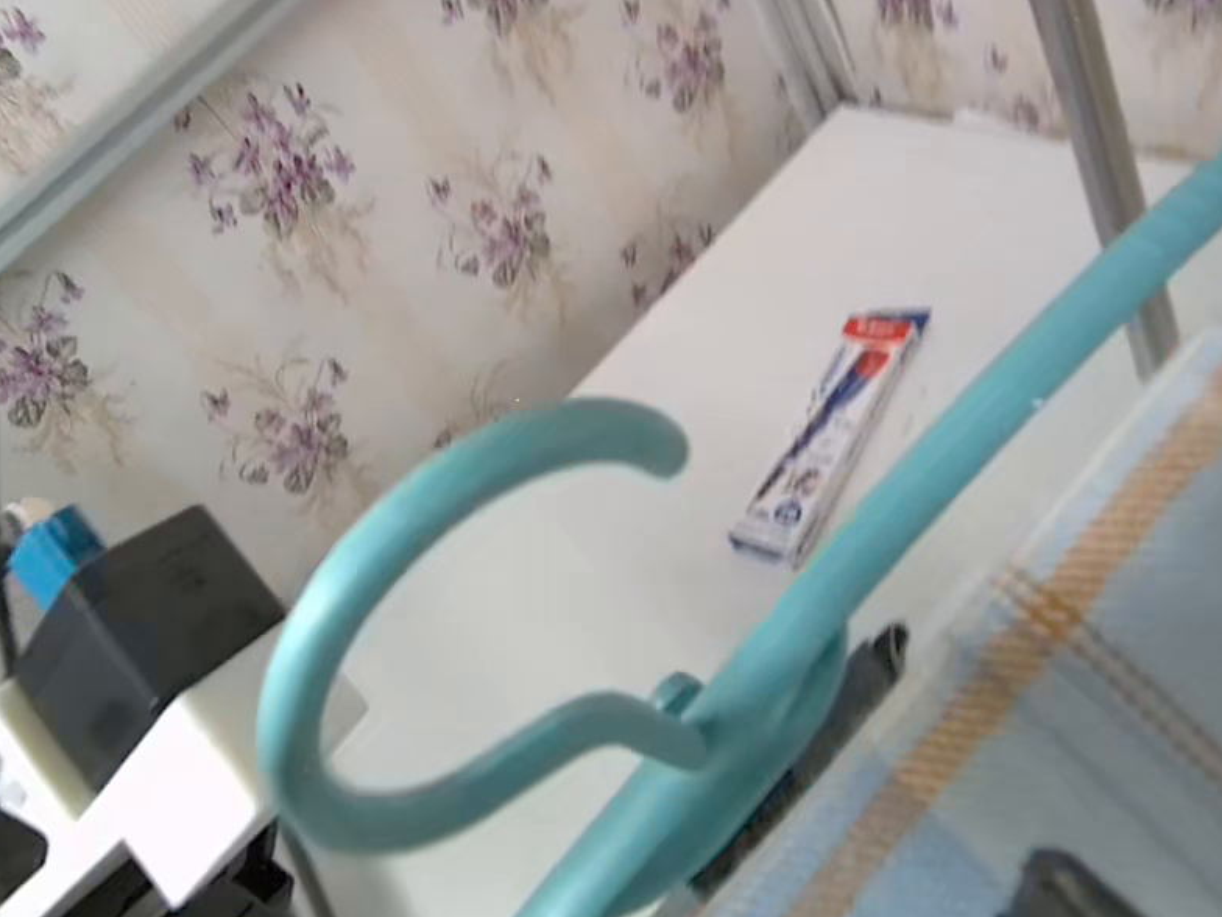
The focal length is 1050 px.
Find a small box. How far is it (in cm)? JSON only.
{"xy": [773, 534], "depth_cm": 64.8}
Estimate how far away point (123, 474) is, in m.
0.770
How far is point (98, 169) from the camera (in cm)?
68.1
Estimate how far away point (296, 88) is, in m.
0.757
